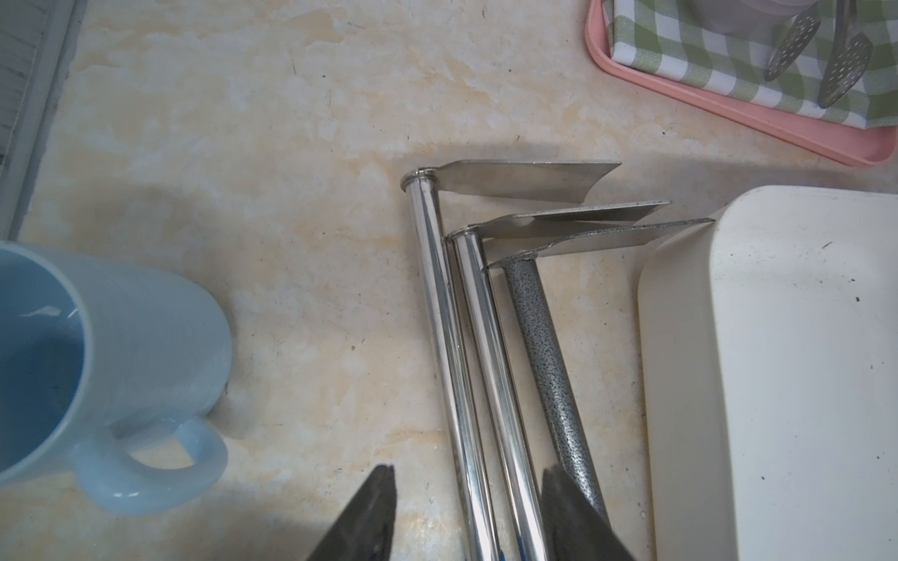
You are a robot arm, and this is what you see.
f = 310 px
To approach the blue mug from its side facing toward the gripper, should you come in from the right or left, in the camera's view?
right
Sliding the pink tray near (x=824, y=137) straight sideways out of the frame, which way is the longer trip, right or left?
left
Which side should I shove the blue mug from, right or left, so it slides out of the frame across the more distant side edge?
left
